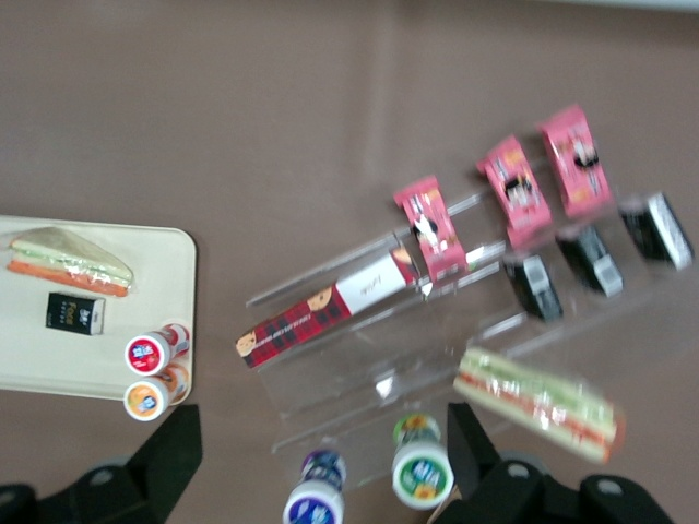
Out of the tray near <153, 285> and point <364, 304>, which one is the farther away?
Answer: The tray near <153, 285>.
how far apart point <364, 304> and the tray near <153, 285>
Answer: ~33.9 cm.
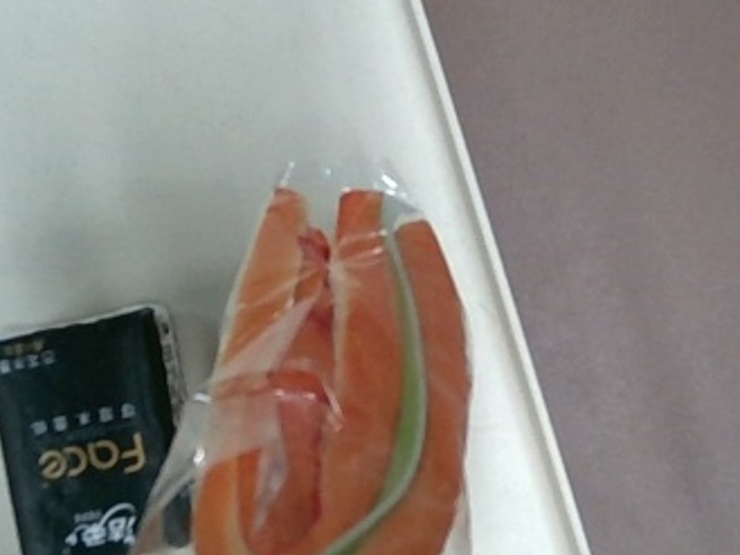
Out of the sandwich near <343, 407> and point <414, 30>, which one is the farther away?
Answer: Point <414, 30>.
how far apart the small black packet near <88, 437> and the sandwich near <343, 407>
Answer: ~15.5 cm.
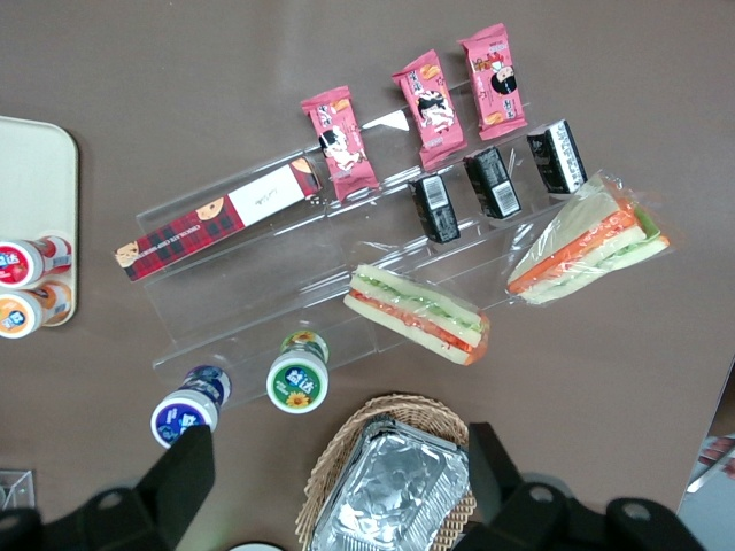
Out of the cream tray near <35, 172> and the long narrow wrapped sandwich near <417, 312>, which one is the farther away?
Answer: The cream tray.
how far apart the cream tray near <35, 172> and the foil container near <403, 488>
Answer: ~64.3 cm.
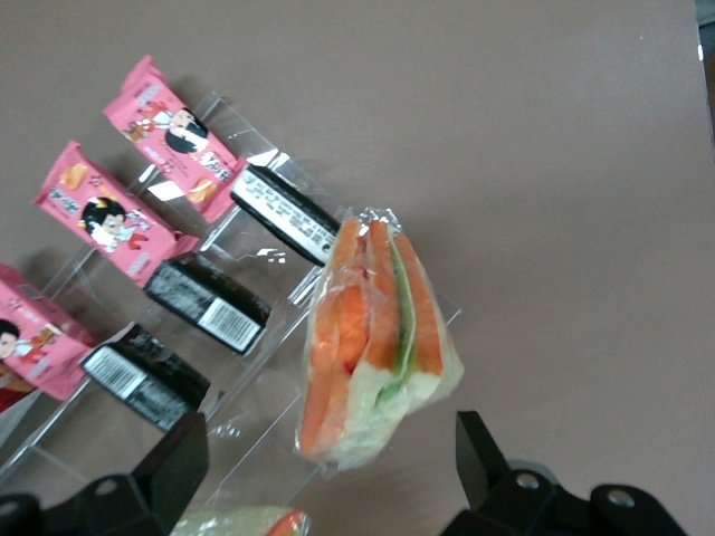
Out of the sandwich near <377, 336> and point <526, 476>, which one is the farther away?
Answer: The sandwich near <377, 336>.
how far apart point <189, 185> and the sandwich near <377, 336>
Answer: ~23.0 cm.
